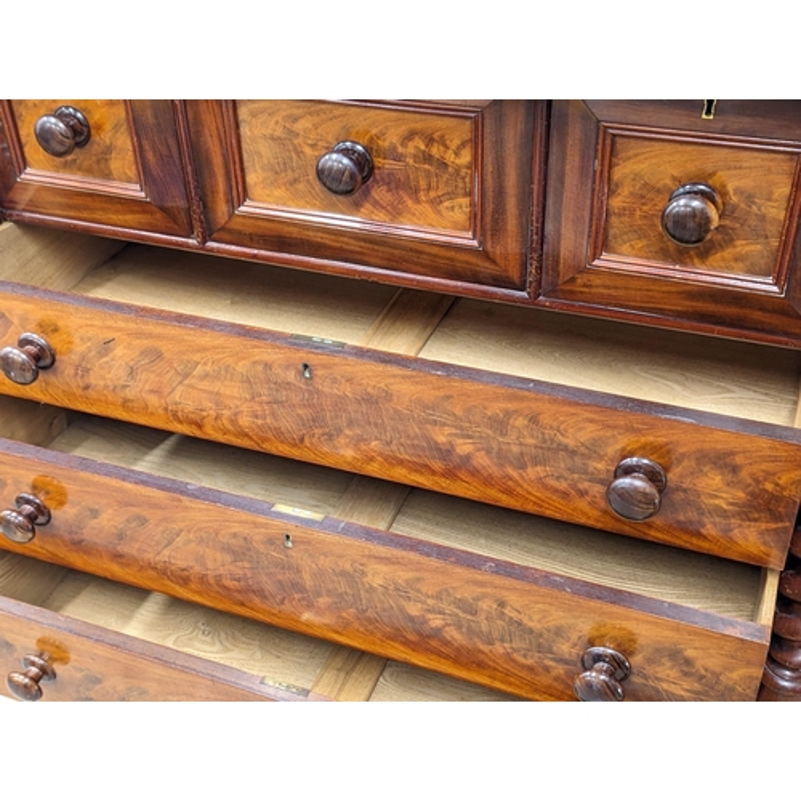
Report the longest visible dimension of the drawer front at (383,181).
1.1 ft

